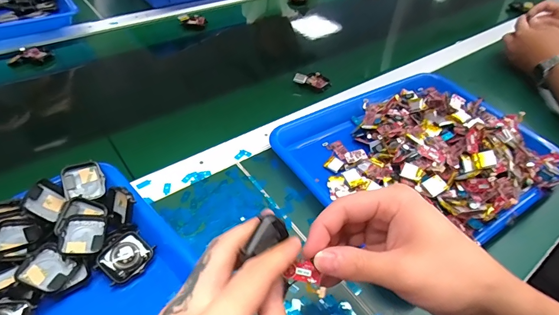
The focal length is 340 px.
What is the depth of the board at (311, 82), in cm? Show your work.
Opposite edges: (295, 73), (329, 86)
Physical size ~ 6.1 cm
Size in the image = sqrt((329 - 295)**2 + (86 - 73)**2) = 36 px
Depth = focal length * physical size / size in the image = 340 * 6.1 / 36 = 57.6 cm
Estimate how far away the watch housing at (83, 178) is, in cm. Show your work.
Opposite edges: (61, 180), (105, 180)
Physical size ~ 4.7 cm
Size in the image = 105 - 61 = 44 px
Depth = focal length * physical size / size in the image = 340 * 4.7 / 44 = 36.3 cm
